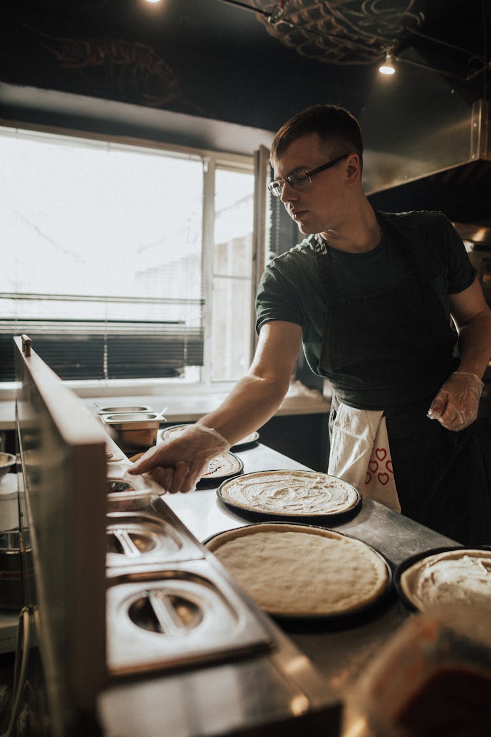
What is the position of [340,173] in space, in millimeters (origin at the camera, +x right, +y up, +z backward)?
(309, 638, -1658)

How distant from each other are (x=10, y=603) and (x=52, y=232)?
6.71 feet

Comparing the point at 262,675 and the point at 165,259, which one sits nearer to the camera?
the point at 262,675

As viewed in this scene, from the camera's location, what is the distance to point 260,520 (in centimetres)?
119

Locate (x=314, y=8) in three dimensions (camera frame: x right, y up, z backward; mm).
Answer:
(390, 2032, -2865)

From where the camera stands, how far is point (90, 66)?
2822 millimetres

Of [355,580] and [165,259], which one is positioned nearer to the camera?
[355,580]

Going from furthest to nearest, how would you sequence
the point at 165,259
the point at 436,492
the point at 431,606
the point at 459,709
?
1. the point at 165,259
2. the point at 436,492
3. the point at 431,606
4. the point at 459,709

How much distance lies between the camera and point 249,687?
503mm

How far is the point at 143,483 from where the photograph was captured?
3.55 ft

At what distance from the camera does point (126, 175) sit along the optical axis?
3.25 m

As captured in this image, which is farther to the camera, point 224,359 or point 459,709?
point 224,359

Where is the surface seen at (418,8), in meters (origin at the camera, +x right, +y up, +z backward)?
(0.98, 2.04, -2.88)

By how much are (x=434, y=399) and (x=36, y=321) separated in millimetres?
2441

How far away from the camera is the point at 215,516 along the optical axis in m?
1.22

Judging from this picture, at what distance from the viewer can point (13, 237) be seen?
2.99 metres

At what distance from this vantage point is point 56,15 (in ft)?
8.86

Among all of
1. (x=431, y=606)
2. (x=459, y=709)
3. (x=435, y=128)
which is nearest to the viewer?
(x=459, y=709)

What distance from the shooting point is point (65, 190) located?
3.10 meters

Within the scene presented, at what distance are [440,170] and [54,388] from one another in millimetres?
2746

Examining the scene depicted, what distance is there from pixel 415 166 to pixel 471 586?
106 inches

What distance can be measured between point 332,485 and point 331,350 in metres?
0.52

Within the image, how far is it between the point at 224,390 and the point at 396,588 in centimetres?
283
